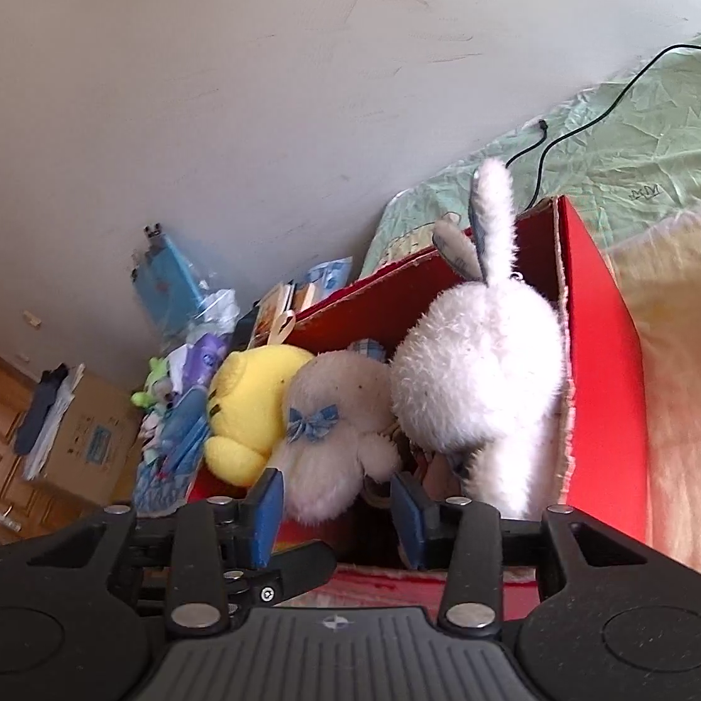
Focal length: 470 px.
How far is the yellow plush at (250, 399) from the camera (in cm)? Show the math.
Physical span: about 10.5 cm
Opposite edges: (221, 480), (271, 345)
Span in the image = sqrt((271 - 221)^2 + (480 - 345)^2) = 144 px
Depth = focal length * physical span / span in the image = 470 * 10.5 / 144 = 34.3 cm
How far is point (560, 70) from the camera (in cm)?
46.5
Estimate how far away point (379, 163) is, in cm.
68.0
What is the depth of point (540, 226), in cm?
22.6
